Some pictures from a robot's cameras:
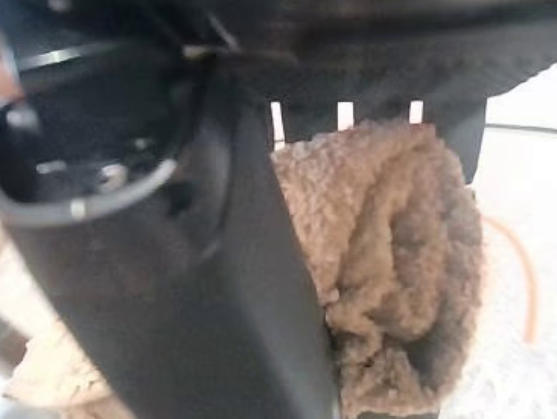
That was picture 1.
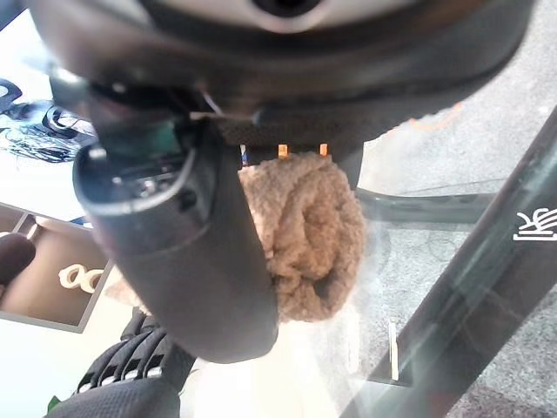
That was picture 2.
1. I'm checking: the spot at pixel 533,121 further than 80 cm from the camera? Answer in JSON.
{"estimate": false}
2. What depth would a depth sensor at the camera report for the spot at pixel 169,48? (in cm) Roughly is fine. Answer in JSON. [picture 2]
{"estimate_cm": 4}
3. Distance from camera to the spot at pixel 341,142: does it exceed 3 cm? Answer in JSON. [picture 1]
{"estimate": true}
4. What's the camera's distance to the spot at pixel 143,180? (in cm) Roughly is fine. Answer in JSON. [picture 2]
{"estimate_cm": 5}
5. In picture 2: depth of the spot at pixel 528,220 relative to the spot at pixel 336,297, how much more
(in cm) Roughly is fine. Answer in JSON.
{"estimate_cm": 8}
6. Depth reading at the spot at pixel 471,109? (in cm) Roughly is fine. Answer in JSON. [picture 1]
{"estimate_cm": 8}
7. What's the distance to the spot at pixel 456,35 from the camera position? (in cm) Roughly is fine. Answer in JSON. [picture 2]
{"estimate_cm": 4}
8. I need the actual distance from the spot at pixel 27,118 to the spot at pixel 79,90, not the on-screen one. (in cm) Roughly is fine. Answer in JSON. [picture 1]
{"estimate_cm": 1}
